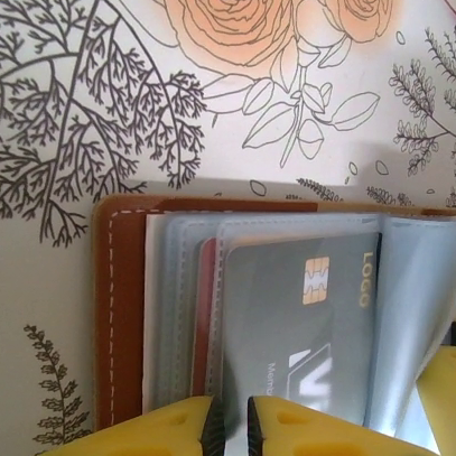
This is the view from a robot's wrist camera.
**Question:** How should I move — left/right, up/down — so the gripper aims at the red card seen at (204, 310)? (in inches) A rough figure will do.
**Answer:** 0 inches to the left, 1 inch up

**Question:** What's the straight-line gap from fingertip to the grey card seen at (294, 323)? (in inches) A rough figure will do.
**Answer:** 1 inch

